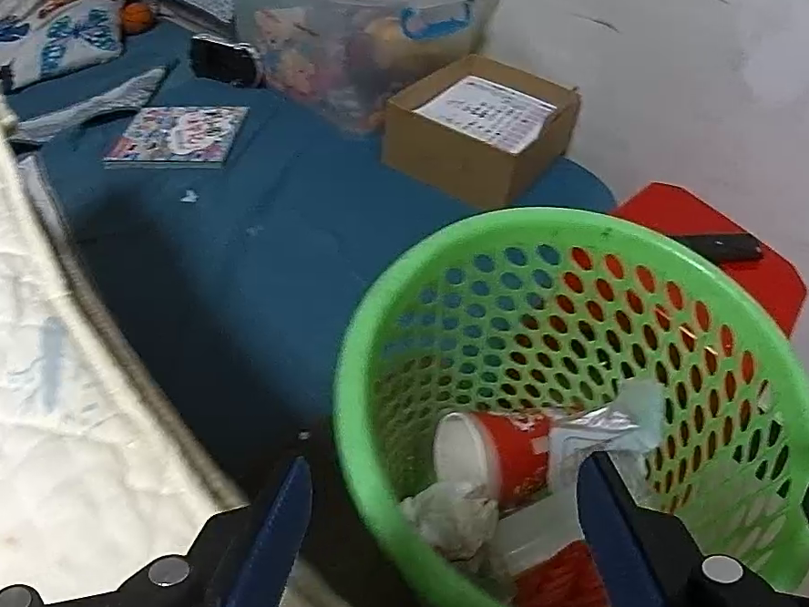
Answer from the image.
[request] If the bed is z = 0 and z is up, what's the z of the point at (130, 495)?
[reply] 0.000 m
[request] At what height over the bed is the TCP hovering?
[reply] 0.055 m
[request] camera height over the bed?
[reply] 0.176 m
